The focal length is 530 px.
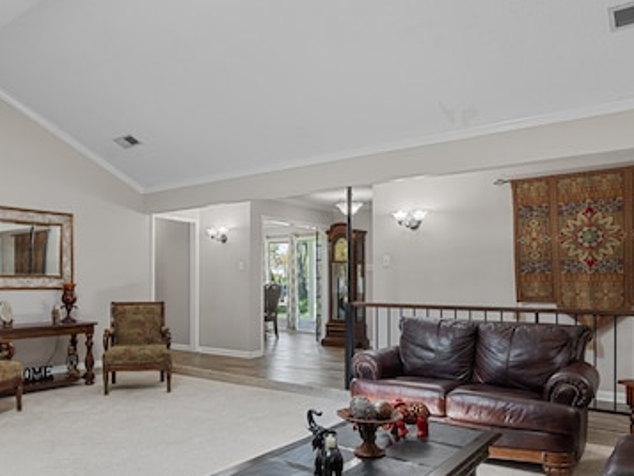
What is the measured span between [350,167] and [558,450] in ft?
10.4

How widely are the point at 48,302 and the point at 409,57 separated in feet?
15.3

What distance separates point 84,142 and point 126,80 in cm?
160

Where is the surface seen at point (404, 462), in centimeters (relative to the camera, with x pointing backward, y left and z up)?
(-227, -37, -98)

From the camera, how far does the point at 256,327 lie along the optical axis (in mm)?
7650

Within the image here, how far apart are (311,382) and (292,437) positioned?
1811 millimetres

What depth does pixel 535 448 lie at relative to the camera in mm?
3288

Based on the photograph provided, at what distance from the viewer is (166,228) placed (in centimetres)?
857

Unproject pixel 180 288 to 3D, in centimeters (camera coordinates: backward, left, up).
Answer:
(-833, 224, -83)

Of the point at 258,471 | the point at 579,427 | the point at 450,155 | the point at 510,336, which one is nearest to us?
the point at 258,471

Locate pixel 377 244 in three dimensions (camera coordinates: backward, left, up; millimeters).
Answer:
(-6917, -739, -99)

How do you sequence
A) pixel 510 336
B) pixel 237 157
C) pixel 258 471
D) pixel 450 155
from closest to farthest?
pixel 258 471, pixel 510 336, pixel 450 155, pixel 237 157

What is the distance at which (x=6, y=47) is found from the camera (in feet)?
15.7

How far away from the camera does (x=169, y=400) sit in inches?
193

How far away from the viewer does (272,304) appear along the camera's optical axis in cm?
1010

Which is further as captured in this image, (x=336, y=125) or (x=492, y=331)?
(x=336, y=125)

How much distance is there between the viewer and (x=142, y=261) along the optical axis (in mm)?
7004

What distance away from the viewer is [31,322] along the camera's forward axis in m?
5.61

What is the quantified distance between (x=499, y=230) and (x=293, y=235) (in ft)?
17.8

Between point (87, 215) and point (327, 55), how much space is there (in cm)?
373

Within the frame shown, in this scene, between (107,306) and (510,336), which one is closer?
(510,336)

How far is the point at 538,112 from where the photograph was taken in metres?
4.46

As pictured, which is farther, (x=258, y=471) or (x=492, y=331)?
(x=492, y=331)
